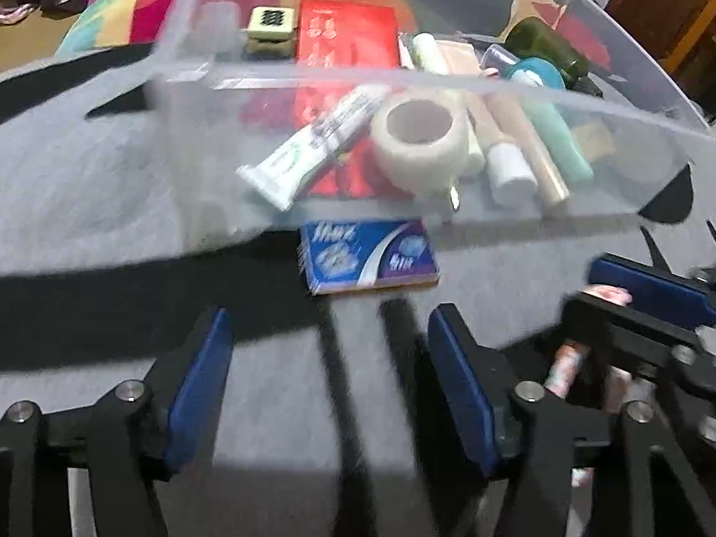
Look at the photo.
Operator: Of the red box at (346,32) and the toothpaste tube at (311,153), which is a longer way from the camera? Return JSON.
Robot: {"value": "red box"}
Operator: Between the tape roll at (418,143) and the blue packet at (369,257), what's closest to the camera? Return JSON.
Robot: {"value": "tape roll"}
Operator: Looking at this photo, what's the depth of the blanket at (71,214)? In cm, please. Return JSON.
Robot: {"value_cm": 13.3}
